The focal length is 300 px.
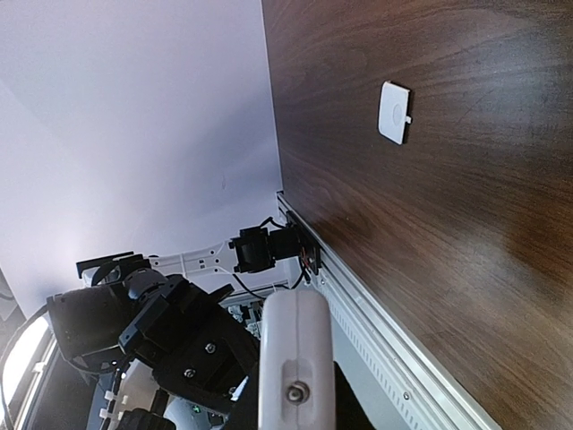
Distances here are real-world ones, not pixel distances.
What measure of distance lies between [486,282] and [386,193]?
0.140m

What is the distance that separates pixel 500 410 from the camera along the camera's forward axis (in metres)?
0.156

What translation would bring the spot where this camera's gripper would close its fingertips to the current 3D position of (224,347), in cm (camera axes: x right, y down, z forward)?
(-4.3, 2.9, 8.3)

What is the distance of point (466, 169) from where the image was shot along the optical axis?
7.04 inches

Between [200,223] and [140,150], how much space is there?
0.812 ft

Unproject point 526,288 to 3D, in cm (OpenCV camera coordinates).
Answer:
(14.2, 4.5, 14.0)

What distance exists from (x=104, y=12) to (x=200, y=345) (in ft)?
2.620

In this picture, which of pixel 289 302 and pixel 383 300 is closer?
pixel 289 302

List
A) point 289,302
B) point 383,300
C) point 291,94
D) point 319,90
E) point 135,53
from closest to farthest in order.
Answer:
point 289,302 → point 383,300 → point 319,90 → point 291,94 → point 135,53

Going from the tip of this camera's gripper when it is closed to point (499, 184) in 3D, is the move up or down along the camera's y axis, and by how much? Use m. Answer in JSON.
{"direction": "up", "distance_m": 0.072}

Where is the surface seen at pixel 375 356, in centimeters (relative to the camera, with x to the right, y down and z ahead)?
(11.4, 19.1, 36.6)

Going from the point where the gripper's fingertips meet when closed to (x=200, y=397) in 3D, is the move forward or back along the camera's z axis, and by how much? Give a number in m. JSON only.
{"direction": "forward", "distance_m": 0.057}

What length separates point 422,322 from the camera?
26.1cm

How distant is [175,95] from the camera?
2.158 feet

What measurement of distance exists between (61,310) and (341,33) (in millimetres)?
380

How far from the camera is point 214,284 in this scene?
818 millimetres

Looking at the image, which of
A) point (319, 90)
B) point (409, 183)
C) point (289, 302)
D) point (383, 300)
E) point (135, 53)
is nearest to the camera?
point (289, 302)

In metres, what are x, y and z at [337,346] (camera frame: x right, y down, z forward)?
(0.088, 0.252, 0.534)

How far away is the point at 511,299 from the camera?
0.501 ft

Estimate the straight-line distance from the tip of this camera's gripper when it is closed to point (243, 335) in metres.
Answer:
0.091

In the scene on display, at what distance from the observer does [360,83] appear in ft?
0.952

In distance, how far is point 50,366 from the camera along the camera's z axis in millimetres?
544

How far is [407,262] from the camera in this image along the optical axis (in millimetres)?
273

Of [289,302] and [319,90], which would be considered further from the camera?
[319,90]

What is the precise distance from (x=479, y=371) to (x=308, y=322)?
0.211 meters

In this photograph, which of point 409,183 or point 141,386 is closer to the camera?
point 141,386
